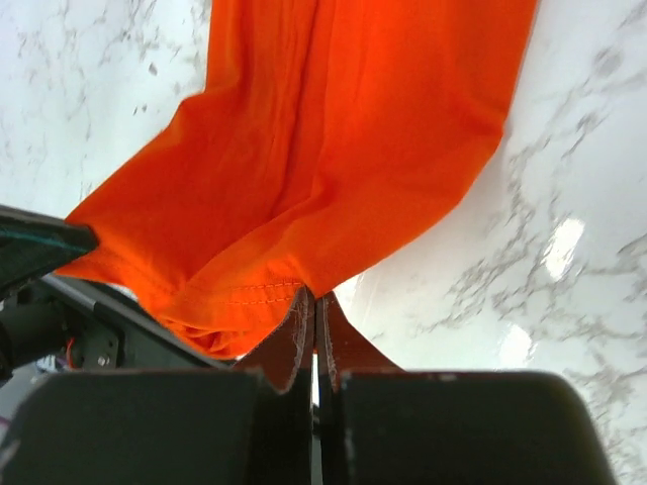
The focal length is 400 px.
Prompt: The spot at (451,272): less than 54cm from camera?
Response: yes

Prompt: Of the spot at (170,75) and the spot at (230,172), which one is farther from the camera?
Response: the spot at (170,75)

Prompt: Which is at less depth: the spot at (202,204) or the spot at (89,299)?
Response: the spot at (202,204)

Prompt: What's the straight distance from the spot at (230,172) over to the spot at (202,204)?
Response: around 3.4cm

